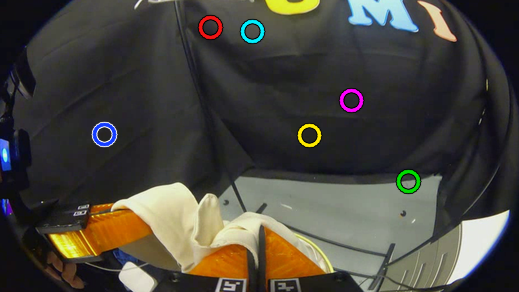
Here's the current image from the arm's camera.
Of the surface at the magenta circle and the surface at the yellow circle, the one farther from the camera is the surface at the yellow circle.
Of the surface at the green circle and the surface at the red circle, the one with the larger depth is the surface at the green circle.
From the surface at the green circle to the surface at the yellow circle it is 82 cm.
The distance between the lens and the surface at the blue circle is 71 cm.
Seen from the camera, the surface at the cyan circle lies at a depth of 72 cm.
